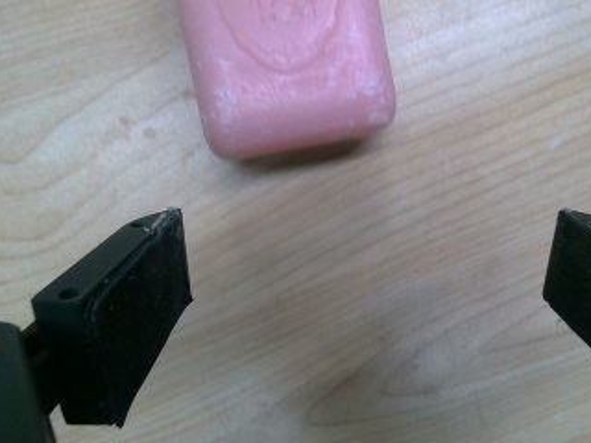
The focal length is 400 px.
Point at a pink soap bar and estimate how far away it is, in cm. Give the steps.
Position in the image: (296, 91)
Edges: (195, 82), (384, 49)
Apparent size = √((384 - 195)² + (82 - 49)²) = 192 px
Physical size ≈ 5.0 cm
Distance from the camera = focal length × physical size / apparent size = 400 × 5.0 / 192 = 10.4 cm
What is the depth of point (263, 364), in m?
0.138
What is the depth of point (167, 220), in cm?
8.5
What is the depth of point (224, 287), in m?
0.135
